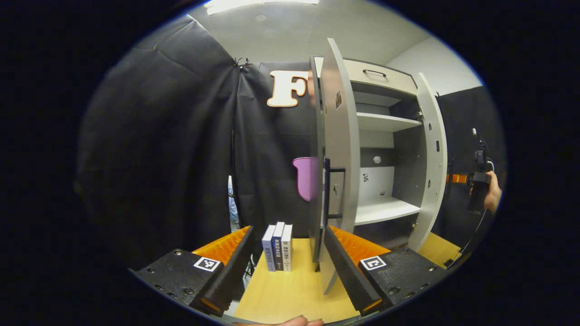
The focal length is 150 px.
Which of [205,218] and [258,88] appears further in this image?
[258,88]

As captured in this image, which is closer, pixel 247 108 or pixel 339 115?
pixel 339 115

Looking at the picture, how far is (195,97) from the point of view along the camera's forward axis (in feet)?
1.405

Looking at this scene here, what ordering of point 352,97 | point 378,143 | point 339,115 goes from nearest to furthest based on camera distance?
point 352,97, point 339,115, point 378,143

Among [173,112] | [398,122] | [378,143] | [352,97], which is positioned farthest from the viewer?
[378,143]

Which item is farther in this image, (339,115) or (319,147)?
(319,147)

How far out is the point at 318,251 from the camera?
1.489ft

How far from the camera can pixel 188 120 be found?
432 mm

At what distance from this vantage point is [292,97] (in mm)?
747

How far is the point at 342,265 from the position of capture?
0.078m

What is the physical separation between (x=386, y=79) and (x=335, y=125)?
0.473 m

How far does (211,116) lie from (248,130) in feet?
0.777

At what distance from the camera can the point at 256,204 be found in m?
0.788

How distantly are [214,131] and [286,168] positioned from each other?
0.445m

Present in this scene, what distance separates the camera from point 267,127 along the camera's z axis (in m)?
0.775

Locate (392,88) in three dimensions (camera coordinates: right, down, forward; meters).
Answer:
(0.437, -0.375, 0.411)

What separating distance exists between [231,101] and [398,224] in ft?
3.942

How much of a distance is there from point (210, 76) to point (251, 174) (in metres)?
0.629

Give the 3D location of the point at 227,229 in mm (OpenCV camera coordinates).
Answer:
(-338, 393, 668)

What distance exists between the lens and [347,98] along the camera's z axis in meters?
0.195

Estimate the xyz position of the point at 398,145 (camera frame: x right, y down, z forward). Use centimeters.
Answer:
(61.5, -13.0, 64.0)

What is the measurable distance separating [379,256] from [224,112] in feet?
2.652

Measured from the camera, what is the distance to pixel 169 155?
36.9cm
